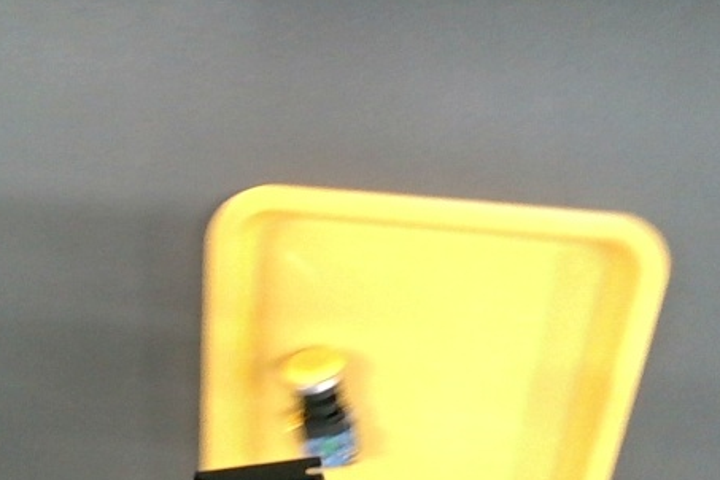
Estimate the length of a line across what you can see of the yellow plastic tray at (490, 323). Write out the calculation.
Physical size ≈ 26.9 cm
Opposite edges: (203, 373), (630, 410)
Size in pixels = √((630 - 203)² + (410 - 373)²) = 429 px
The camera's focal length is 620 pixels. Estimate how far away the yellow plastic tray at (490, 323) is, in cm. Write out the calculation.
Depth = focal length × physical size / size in pixels = 620 × 26.9 / 429 = 38.9 cm
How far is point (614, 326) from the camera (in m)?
0.374
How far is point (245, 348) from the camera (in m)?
0.407
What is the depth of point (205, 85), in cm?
36.6
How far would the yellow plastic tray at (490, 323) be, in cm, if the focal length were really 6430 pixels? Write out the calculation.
Depth = focal length × physical size / size in pixels = 6430 × 26.9 / 429 = 403.2 cm
